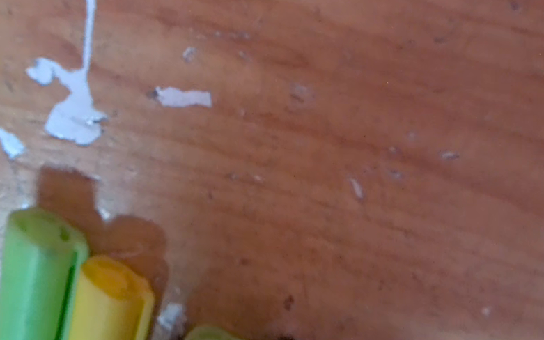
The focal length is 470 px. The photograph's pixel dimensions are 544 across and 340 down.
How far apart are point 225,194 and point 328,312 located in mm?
32

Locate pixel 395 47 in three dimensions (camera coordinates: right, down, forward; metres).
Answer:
(0.022, -0.021, 0.085)

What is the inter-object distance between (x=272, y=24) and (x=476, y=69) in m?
0.038

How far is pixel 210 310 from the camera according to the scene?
100 millimetres

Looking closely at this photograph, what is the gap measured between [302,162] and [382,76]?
0.069 feet

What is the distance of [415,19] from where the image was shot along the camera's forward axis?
0.083 m

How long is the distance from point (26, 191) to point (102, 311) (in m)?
0.026

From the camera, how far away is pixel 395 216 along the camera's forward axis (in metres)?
0.096

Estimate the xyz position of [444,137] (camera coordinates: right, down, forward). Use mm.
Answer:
(32, -6, 91)

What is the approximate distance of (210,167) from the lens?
0.294ft

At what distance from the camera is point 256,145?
8.9 cm

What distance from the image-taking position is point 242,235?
0.095m

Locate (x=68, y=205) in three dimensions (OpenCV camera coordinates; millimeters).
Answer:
(-40, 6, 90)

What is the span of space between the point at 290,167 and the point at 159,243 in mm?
30

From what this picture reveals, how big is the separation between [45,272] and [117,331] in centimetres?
1.6

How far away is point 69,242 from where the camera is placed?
86 mm

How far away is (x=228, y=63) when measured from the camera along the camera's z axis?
0.083 metres

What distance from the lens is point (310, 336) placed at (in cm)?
10.3
